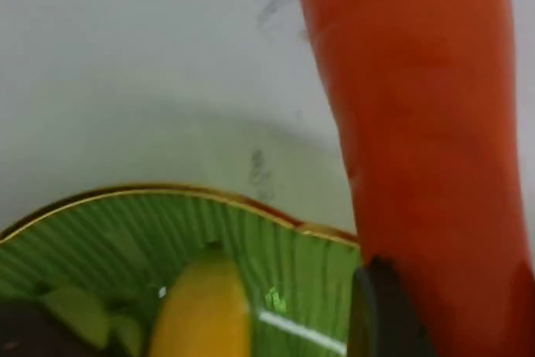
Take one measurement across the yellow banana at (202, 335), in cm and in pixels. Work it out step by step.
True size ≈ 2.8 cm
Endpoints: (154, 329), (249, 342)
Size in pixels = √((249 − 154)² + (342 − 329)²) = 96 px
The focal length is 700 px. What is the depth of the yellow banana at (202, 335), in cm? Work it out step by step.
Depth = focal length × true size / size in pixels = 700 × 2.8 / 96 = 20.4 cm
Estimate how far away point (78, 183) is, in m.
0.251
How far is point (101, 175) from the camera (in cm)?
25.1
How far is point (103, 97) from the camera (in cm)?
25.8
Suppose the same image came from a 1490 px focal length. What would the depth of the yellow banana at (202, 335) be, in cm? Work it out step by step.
Depth = focal length × true size / size in pixels = 1490 × 2.8 / 96 = 43.5 cm
